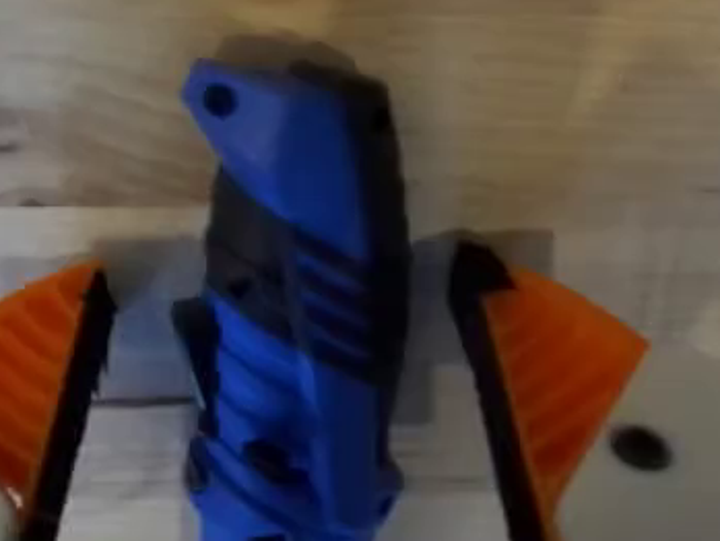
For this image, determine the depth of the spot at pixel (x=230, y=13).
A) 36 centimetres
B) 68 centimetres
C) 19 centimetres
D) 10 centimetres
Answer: C)
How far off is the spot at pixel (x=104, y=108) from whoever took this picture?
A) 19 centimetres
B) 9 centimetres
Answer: A)
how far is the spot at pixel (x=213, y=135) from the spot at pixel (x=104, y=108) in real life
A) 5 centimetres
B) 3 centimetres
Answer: B)
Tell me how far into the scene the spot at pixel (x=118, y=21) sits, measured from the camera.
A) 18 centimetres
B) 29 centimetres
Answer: A)
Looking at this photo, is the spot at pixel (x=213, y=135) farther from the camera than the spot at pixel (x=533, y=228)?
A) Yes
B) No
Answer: B)
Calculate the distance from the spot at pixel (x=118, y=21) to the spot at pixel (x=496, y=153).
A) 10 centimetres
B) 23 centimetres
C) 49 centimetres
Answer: A)
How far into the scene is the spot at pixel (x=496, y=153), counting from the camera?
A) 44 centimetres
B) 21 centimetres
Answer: B)
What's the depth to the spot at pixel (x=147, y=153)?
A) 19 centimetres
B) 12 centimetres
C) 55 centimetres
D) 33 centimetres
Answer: A)
